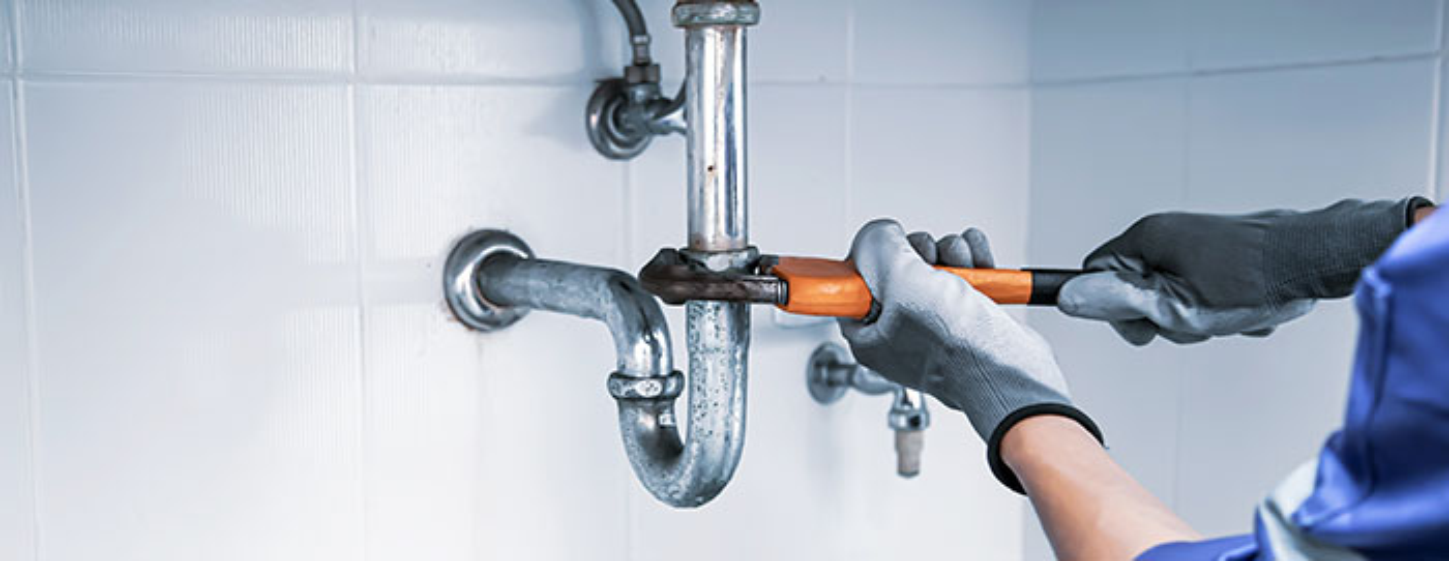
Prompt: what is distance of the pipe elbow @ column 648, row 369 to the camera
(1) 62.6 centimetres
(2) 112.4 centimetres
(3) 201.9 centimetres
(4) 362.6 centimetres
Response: 2

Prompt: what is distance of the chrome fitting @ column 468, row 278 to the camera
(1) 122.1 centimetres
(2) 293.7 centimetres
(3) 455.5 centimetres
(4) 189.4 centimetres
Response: 1

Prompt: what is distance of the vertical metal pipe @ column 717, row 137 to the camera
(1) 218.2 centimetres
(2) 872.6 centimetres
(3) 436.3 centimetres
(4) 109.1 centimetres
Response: 4

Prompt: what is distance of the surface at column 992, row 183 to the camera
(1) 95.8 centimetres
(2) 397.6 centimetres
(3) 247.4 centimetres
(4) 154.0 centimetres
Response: 4

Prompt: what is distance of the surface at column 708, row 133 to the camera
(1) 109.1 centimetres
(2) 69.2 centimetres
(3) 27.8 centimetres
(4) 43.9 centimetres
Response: 1

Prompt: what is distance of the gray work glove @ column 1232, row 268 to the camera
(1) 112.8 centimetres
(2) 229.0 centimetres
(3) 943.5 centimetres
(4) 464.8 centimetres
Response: 1

